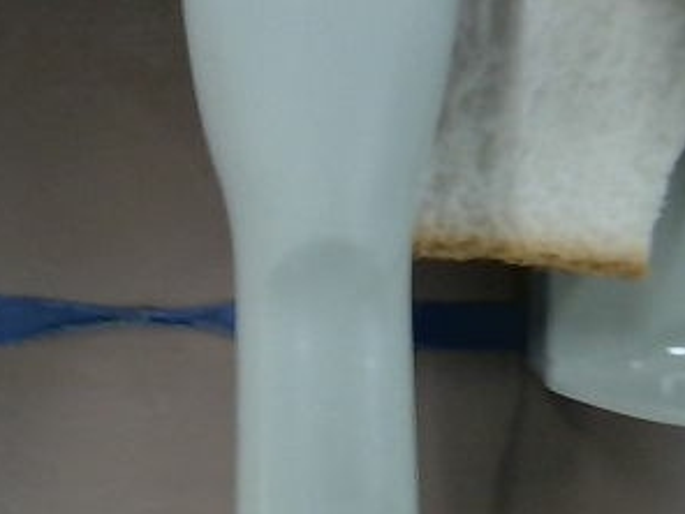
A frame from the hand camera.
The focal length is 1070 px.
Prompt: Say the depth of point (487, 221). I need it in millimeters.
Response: 173 mm.

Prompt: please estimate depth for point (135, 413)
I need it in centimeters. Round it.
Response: 21 cm.

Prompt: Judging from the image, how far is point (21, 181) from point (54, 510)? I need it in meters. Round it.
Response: 0.07 m.

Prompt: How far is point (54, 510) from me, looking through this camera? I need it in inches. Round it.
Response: 8 in.

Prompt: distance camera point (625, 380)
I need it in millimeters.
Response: 226 mm.

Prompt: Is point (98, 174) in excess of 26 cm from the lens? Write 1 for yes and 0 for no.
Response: 0

